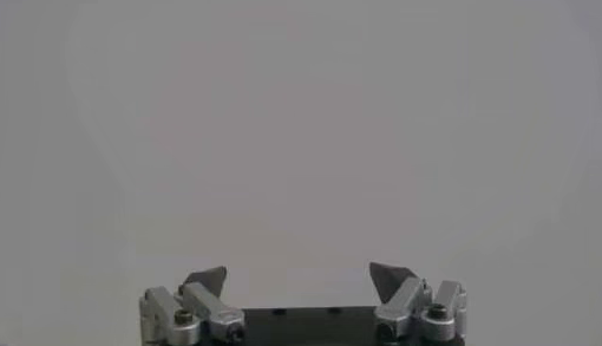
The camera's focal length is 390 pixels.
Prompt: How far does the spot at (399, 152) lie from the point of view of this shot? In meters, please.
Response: 0.394 m

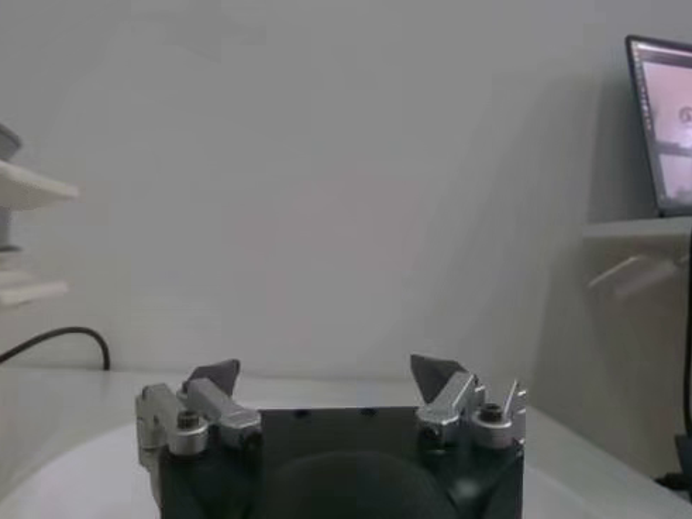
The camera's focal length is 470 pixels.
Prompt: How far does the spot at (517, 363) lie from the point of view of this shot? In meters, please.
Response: 0.691 m

